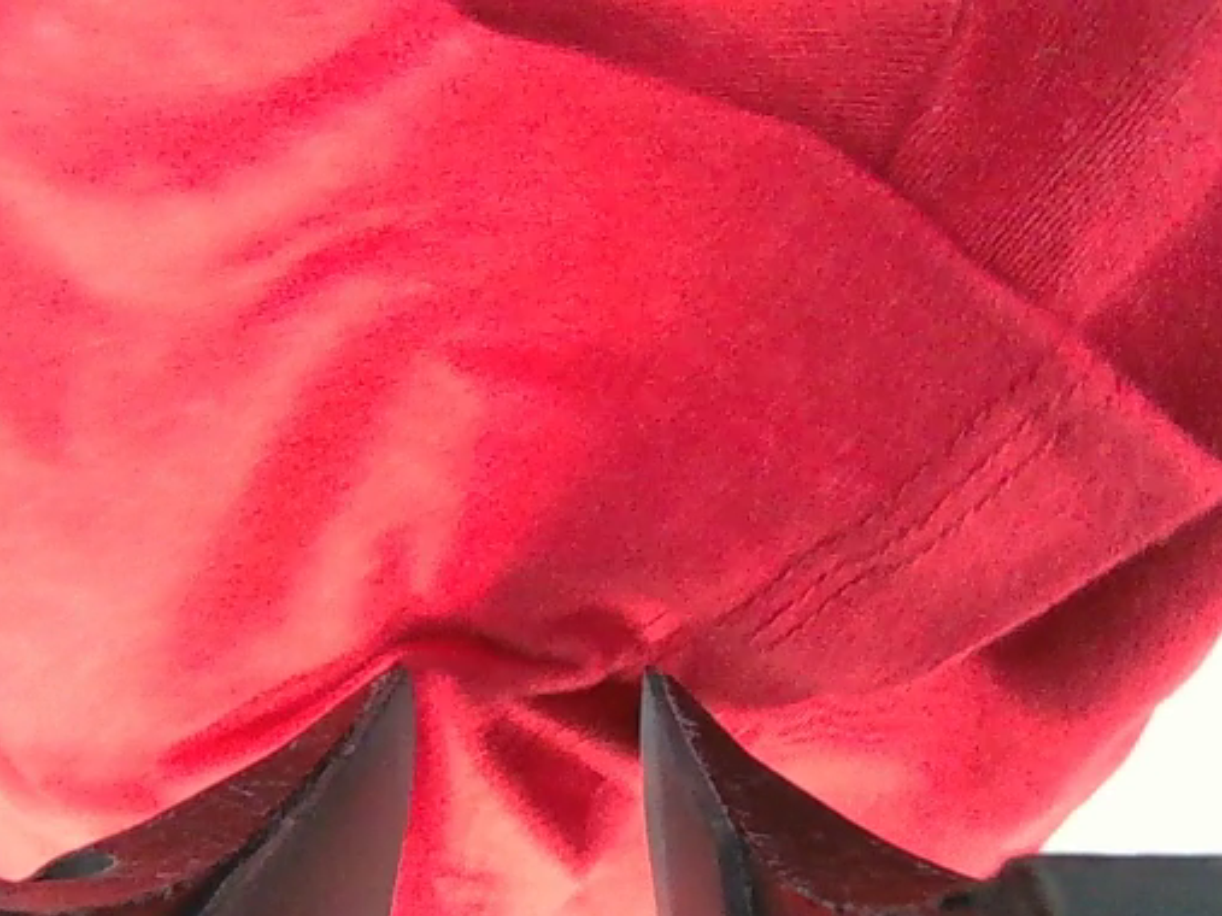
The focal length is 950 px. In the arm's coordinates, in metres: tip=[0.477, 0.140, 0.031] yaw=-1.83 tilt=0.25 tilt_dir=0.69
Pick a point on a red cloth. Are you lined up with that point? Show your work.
Red cloth: at (830, 360)
Where the gripper would land: (523, 691)
Error right in the picture: about 0.037 m
Error up in the picture: about 0.059 m
Picture right, in the arm's axes = (cos(yaw), sin(yaw)) = (cos(-1.83), sin(-1.83)) = (-0.256, -0.967)
Picture up, in the arm's axes = (-sin(yaw), cos(yaw)) = (0.967, -0.256)
Move = error right * picture right + error up * picture up = 0.037 * (-0.256, -0.967) + 0.059 * (0.967, -0.256) = (0.048, -0.051) m
New position = tip + move = (0.477, 0.140) + (0.048, -0.051) = (0.525, 0.089) m
Distance to move = sqrt(0.048^2 + (-0.051)^2) = 0.070 m
Lined up (within 0.02 m)? 0.070 >= 0.02, so no
